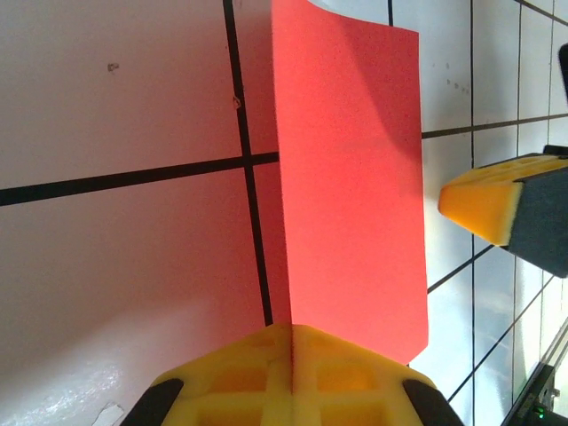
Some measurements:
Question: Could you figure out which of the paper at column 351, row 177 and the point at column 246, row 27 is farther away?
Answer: The paper at column 351, row 177, by depth.

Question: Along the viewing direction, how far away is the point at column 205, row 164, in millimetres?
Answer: Roughly 119 mm from the viewpoint.

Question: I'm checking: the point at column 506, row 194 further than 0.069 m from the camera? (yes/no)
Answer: Yes.

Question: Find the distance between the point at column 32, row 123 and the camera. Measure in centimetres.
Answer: It's 8.7 cm away.

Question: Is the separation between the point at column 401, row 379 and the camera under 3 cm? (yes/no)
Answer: No.

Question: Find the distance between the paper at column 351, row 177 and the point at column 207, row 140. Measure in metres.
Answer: 0.076 m or so.

